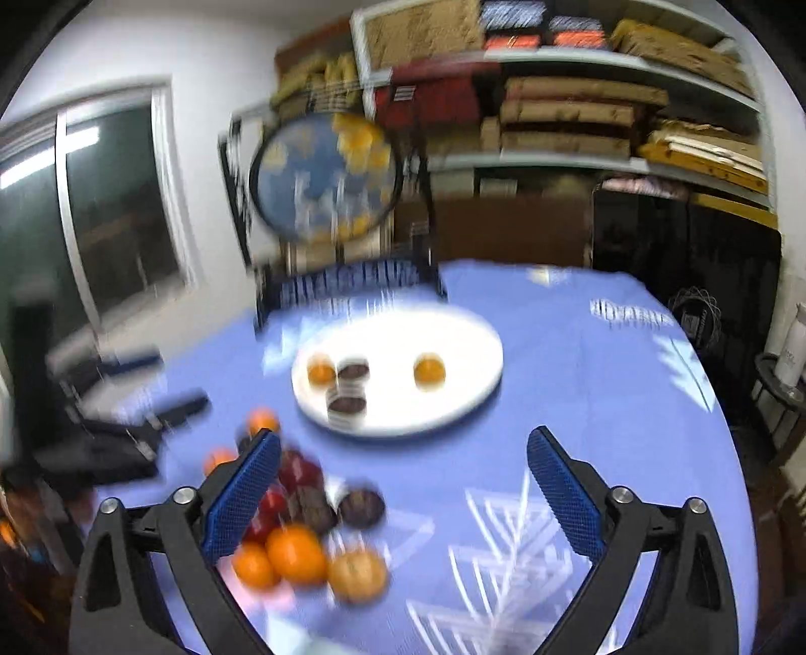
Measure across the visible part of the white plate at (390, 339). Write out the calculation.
True span ≈ 24.3 cm
Edge pixels: (298, 402), (501, 342)
Span in the image = √((501 - 298)² + (402 - 342)²) = 212 px
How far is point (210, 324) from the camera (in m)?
1.320
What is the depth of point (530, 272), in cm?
65.4
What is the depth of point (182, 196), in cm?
105.5
